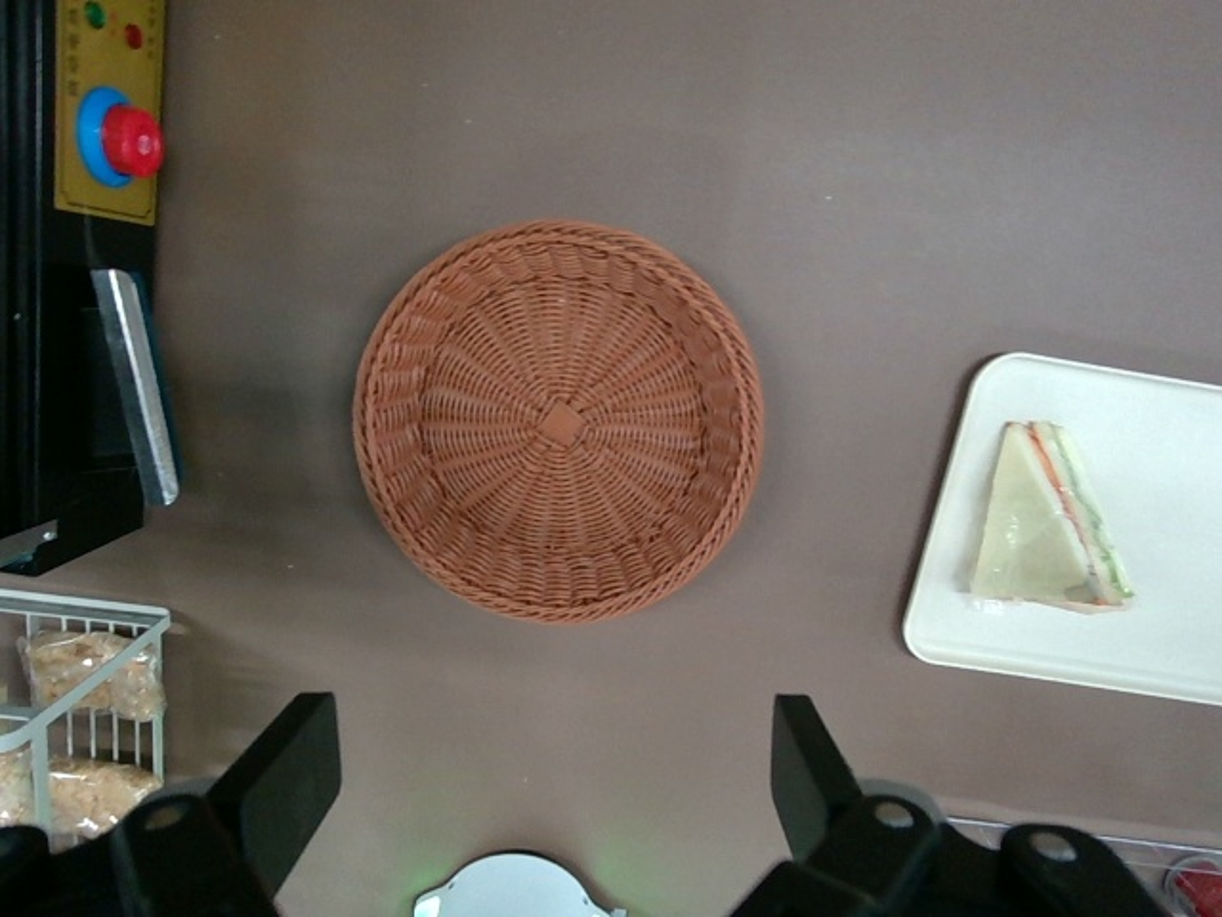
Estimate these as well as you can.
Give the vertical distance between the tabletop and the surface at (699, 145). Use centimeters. 0.0
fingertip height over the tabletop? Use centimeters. 42.8
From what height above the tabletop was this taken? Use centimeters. 57.4
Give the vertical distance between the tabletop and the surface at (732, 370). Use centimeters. 5.8
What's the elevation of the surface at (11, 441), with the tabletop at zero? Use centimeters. 15.3
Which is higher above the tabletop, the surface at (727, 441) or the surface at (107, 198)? surface at (107, 198)
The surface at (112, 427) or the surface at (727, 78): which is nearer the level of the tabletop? surface at (727, 78)
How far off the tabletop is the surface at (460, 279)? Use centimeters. 3.9
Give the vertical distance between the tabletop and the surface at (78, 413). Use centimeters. 10.3
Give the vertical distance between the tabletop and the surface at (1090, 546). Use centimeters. 7.4
